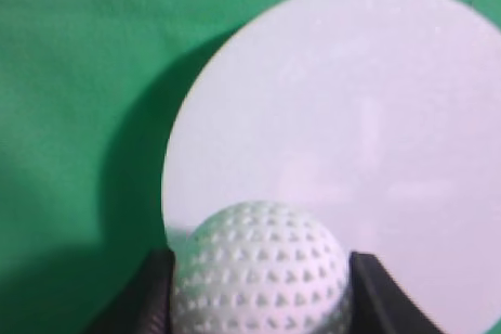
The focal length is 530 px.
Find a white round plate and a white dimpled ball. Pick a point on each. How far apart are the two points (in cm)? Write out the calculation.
White round plate: pixel (369, 105), depth ≈ 15.8 cm
White dimpled ball: pixel (261, 306), depth ≈ 9.8 cm
Difference in the image plane ≈ 5.4 cm
Depth difference = 15.8 - 9.8 = 6.0 cm
Total distance = √(difference in the image plane² + depth difference²) = √(5.4² + 6.0²) = 8.1 cm
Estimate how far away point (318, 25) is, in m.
0.152
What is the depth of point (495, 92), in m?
0.159
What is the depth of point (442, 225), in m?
0.164
